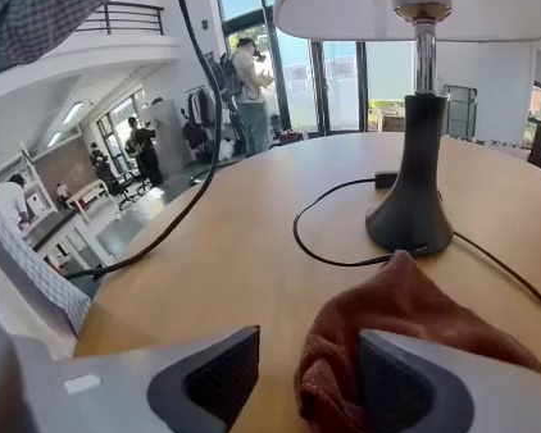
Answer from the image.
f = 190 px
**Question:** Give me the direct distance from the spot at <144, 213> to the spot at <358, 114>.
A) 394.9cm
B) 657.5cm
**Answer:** A

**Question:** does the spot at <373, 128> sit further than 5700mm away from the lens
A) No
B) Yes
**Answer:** A

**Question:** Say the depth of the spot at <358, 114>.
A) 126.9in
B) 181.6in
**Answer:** A

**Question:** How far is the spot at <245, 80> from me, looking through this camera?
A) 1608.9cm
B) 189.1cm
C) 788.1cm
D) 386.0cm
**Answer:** B

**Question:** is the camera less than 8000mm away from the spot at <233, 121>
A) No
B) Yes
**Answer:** B

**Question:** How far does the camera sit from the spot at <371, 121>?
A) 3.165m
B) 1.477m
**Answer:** A

